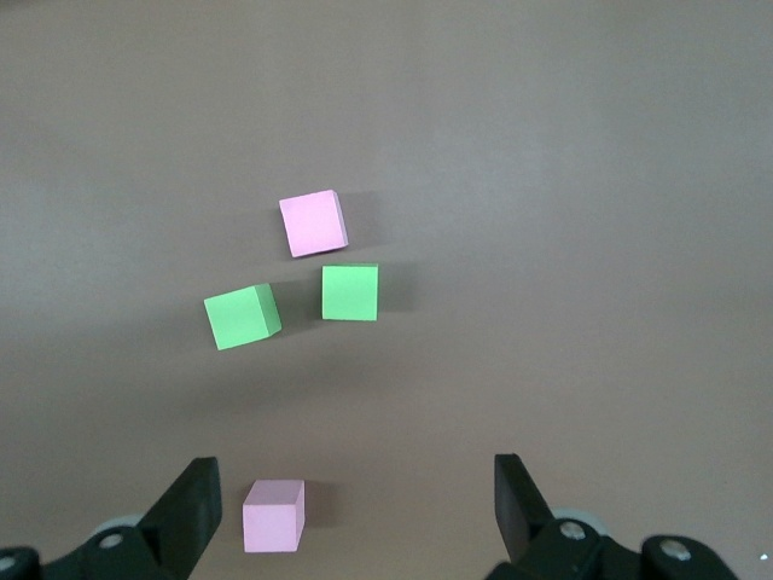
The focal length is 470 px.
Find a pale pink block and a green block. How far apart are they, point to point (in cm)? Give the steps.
Pale pink block: pixel (274, 504), depth ≈ 54.4 cm
Green block: pixel (243, 314), depth ≈ 51.3 cm
Offset across the image ≈ 22.5 cm
Depth offset = 54.4 − 51.3 = 3.1 cm
Total distance = √(offset across the image² + depth offset²) = √(22.5² + 3.1²) = 22.7 cm
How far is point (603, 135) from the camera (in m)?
0.546
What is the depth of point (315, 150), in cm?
55.2
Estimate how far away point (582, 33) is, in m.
0.532
